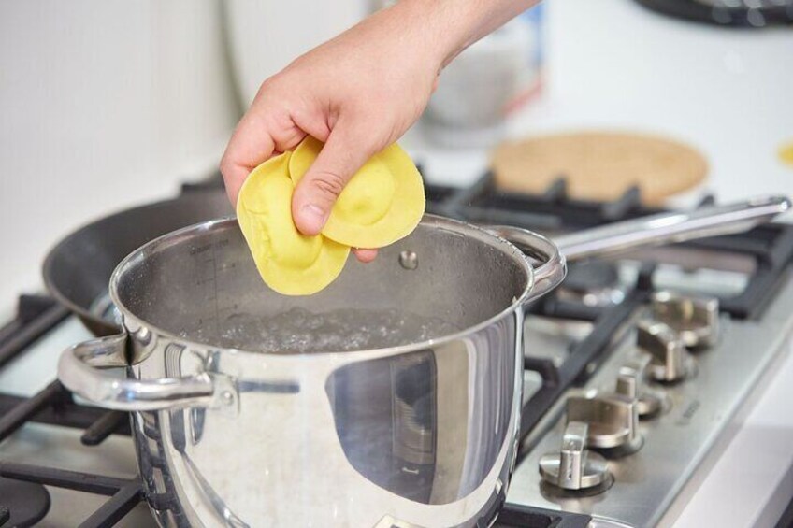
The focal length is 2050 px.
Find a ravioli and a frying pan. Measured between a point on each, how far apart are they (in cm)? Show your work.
Ravioli: pixel (281, 235), depth ≈ 103.5 cm
Frying pan: pixel (112, 245), depth ≈ 138.2 cm
Offset in the image plane ≈ 13.3 cm
Depth offset = 138.2 − 103.5 = 34.7 cm
Distance = √(offset in the image plane² + depth offset²) = √(13.3² + 34.7²) = 37.2 cm
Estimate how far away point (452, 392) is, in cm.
97.1
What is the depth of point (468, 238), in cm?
108.4
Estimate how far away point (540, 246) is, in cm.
109.6
